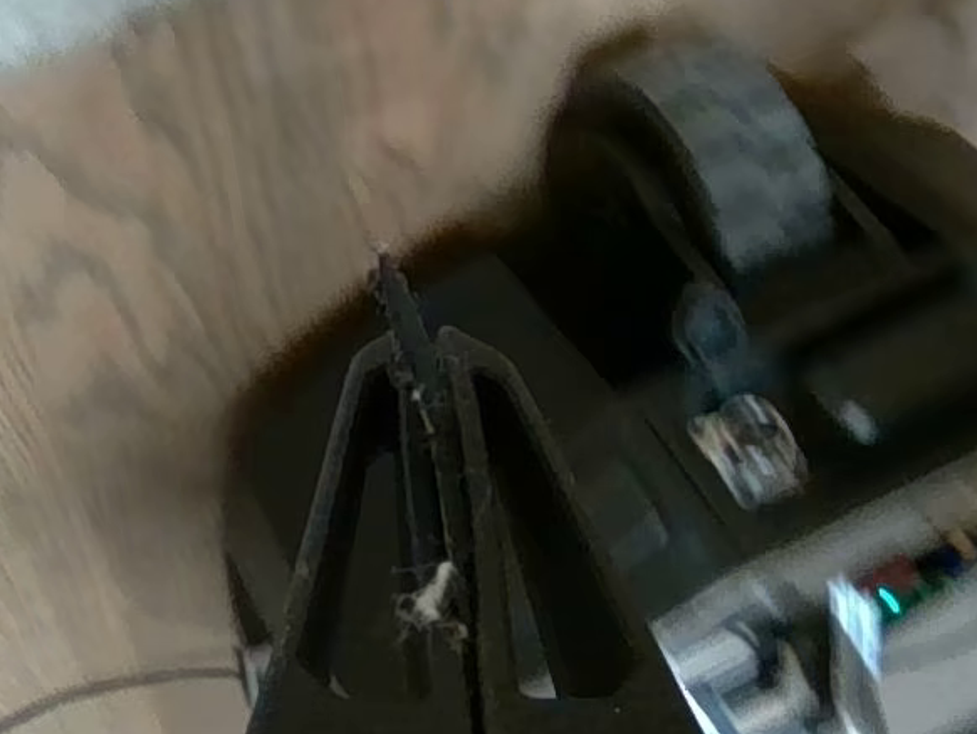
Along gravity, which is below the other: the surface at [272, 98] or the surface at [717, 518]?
The surface at [272, 98]
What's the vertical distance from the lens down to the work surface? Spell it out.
Thirty-two centimetres
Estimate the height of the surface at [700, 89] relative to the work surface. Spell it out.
Seven centimetres
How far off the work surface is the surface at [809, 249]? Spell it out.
Fourteen centimetres
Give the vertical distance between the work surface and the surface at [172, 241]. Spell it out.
Zero centimetres
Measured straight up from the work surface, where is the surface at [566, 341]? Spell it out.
Eleven centimetres
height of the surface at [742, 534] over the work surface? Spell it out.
Twenty-three centimetres
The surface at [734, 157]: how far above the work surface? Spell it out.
Ten centimetres
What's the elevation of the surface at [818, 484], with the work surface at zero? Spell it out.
Twenty-three centimetres
